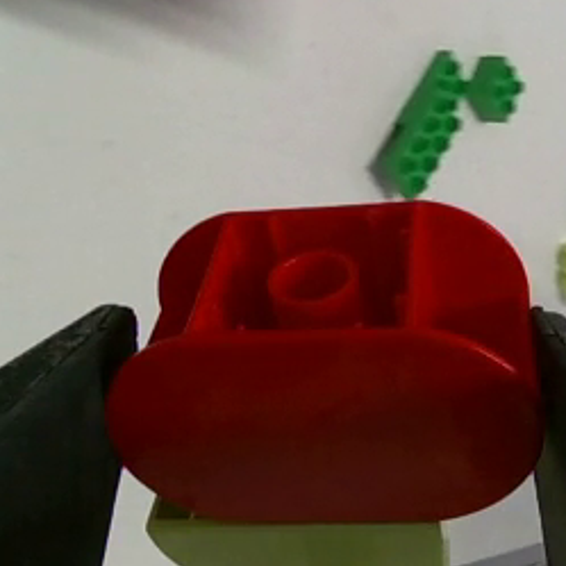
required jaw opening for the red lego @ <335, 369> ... 5.6 cm
